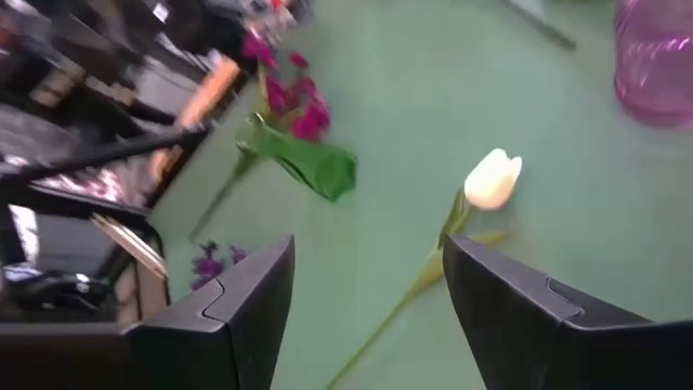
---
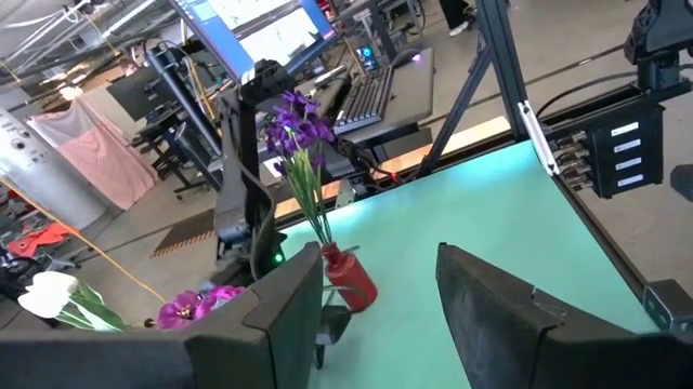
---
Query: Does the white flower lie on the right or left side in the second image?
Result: left
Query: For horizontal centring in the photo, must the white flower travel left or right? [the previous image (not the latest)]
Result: left
